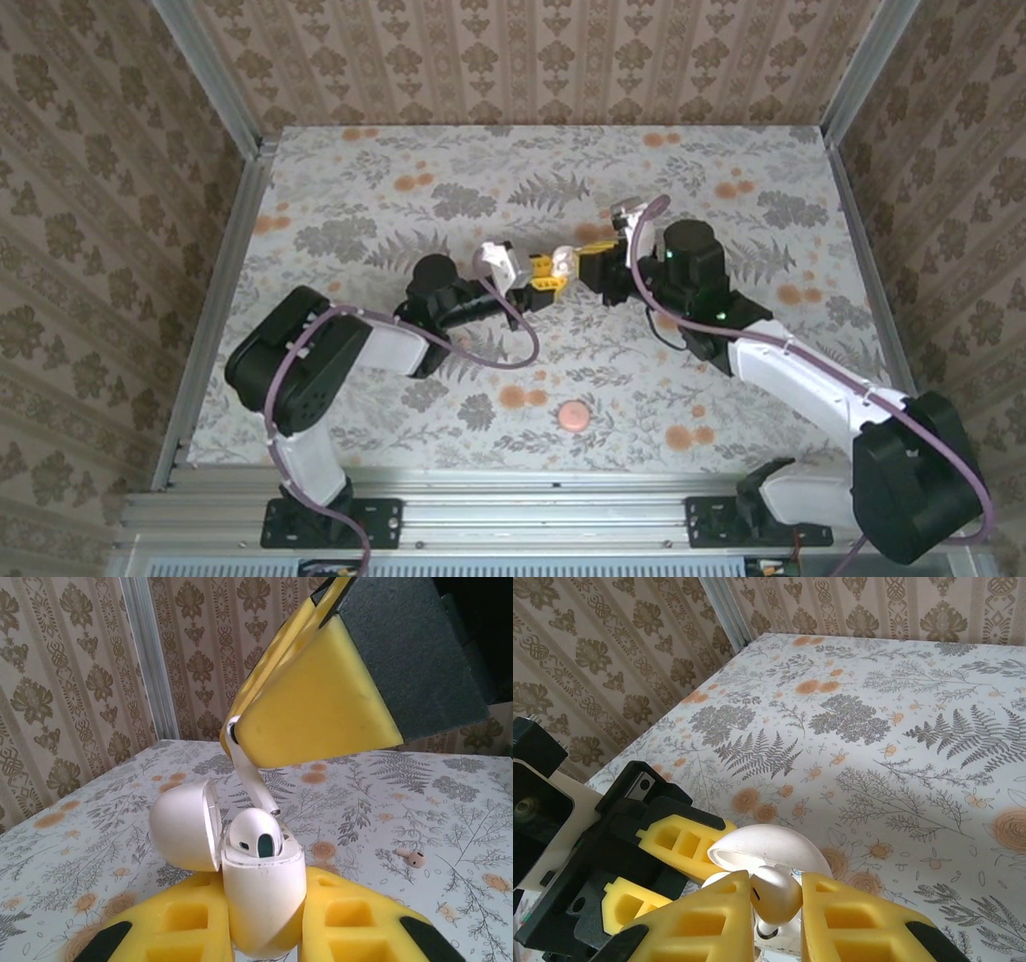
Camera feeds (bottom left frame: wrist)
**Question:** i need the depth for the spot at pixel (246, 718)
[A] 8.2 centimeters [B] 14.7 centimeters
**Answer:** [A]

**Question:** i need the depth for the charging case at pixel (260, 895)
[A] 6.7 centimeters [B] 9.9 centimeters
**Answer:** [A]

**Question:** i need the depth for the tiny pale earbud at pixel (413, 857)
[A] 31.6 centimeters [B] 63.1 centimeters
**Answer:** [A]

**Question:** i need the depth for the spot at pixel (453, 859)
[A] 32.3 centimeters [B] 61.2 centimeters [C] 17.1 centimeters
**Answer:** [A]

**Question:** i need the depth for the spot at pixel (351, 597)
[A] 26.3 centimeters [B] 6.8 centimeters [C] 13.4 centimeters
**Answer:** [B]

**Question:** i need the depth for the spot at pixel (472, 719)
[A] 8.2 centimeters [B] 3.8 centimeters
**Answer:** [A]

